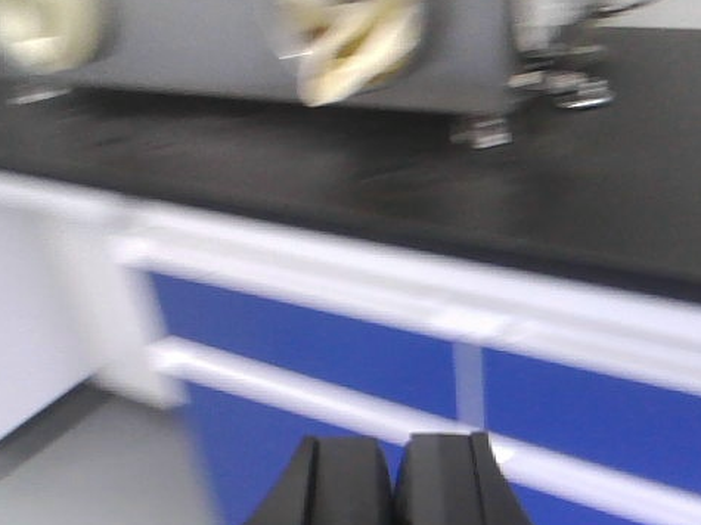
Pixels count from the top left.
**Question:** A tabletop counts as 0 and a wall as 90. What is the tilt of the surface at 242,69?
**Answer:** 76°

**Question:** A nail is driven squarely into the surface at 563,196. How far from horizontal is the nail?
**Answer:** 90°

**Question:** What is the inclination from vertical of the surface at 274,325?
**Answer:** 1°

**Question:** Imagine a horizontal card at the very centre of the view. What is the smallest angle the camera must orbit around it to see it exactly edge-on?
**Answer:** 28°

